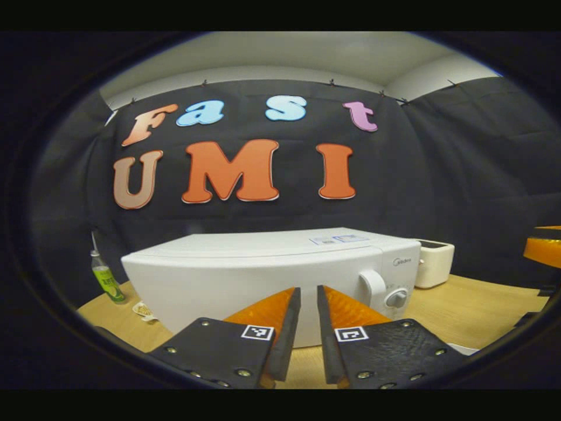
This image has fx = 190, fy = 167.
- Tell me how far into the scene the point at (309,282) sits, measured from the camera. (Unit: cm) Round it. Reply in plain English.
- From where the picture was taken, the point at (309,282) is about 19 cm away.
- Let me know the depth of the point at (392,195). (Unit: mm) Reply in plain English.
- The camera sees the point at (392,195) at a depth of 726 mm.
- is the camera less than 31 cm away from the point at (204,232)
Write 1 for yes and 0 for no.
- 0
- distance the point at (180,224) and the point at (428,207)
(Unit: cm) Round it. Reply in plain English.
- Measured point to point, the point at (180,224) and the point at (428,207) are 114 cm apart.
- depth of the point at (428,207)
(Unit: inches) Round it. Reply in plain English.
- From the viewpoint of this photo, the point at (428,207) is 28 in away.
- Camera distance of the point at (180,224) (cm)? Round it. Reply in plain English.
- Looking through the camera, the point at (180,224) is about 67 cm away.
